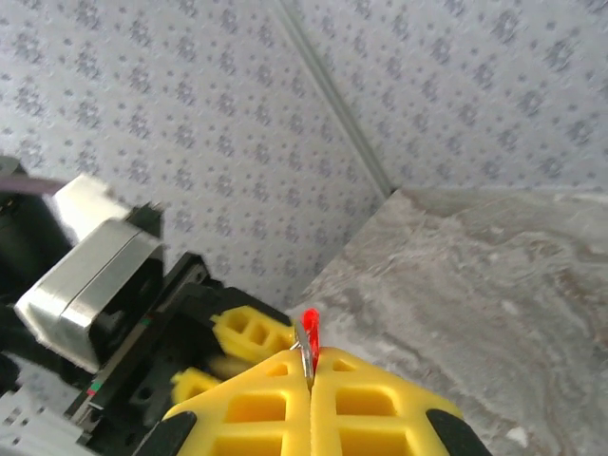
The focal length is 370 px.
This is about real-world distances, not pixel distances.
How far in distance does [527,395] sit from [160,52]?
0.820m

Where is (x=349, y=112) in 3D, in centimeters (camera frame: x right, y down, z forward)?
(11.0, -29.1, 93.0)

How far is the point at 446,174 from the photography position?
2.790 ft

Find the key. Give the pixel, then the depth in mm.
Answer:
[309, 332], 93 mm

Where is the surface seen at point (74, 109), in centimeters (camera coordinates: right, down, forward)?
(-41.3, -21.3, 65.8)

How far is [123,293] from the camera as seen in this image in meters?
0.133

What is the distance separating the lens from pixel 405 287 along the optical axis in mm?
684

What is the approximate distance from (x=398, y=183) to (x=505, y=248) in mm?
431

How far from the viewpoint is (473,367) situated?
0.491 meters

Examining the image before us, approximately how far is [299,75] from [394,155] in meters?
0.304

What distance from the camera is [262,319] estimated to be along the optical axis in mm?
187

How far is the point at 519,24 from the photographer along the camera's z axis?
1.750 ft

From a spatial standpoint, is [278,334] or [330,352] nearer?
[330,352]

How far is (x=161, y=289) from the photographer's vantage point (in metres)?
0.184

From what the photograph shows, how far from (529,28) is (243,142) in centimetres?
55.6

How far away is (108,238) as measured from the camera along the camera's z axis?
0.434 ft

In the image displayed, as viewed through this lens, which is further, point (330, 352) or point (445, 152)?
point (445, 152)

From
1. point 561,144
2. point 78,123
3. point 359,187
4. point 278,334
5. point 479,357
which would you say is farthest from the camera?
point 359,187
